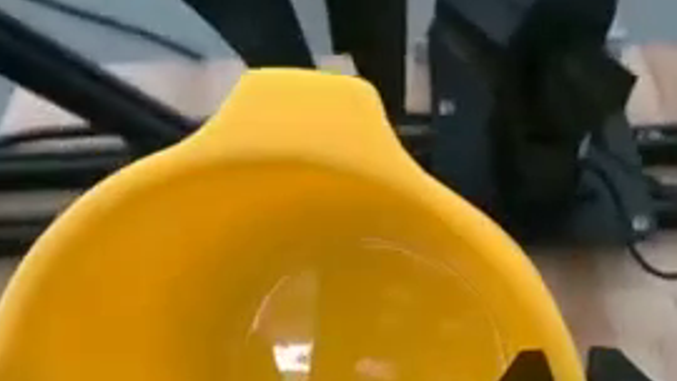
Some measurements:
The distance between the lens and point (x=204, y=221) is 5 in.
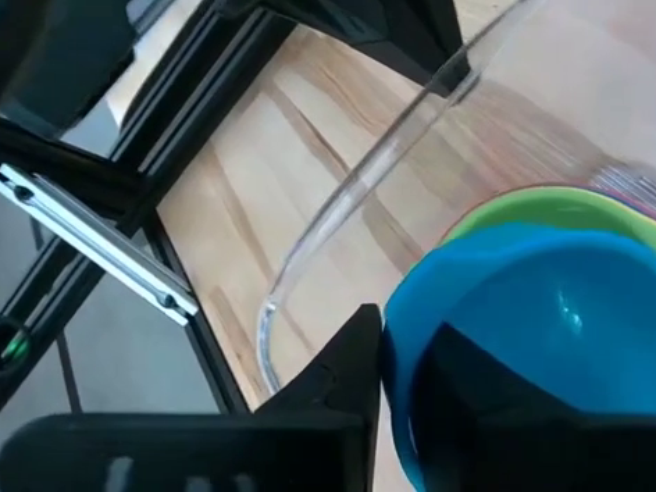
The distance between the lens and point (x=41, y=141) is 12 in.
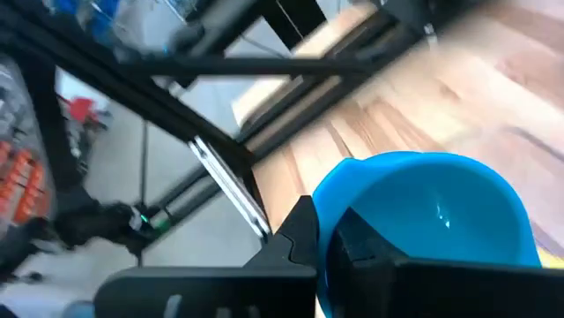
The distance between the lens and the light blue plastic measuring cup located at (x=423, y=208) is 5 in.
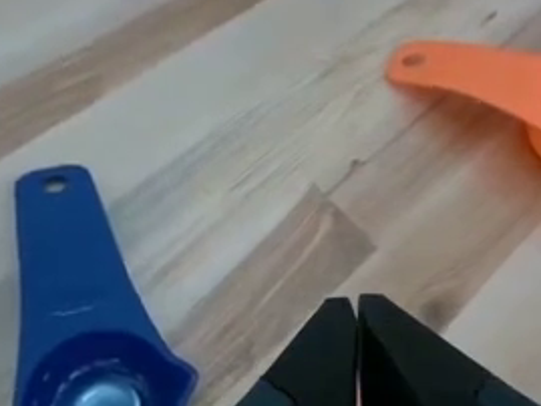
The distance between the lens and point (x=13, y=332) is 9 in.
